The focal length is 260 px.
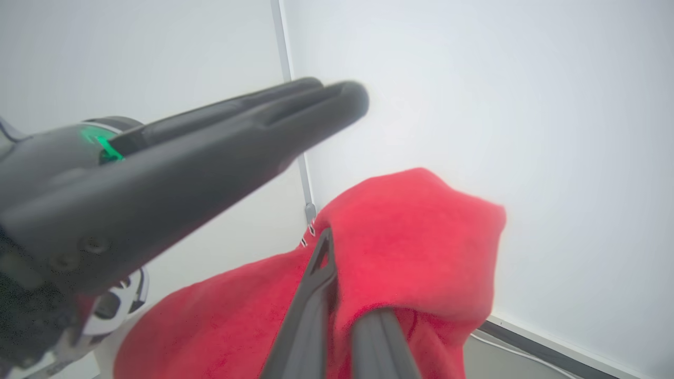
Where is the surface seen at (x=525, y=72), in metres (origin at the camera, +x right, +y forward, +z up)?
(0.319, 0.423, 0.232)

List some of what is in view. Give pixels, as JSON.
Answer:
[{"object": "red fabric", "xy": [415, 231]}]

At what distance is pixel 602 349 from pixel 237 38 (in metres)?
1.113

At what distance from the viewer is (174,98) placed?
2.049 feet

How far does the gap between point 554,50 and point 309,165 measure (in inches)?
27.10

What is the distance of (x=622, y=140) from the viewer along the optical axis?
1.210 feet

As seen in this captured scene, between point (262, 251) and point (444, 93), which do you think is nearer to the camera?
point (444, 93)

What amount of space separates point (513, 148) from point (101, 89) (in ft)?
2.755

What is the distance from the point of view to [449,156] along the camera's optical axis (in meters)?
0.570

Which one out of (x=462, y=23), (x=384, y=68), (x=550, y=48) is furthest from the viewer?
(x=384, y=68)

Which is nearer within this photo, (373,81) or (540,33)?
(540,33)

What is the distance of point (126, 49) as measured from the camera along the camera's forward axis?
539 millimetres

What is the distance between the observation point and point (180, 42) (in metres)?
0.604

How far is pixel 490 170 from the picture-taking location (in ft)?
1.711

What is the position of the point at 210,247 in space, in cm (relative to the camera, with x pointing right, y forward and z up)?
(-34.7, 71.8, -10.5)

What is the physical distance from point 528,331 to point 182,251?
0.872 meters

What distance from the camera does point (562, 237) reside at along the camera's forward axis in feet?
1.557

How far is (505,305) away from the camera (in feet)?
2.003
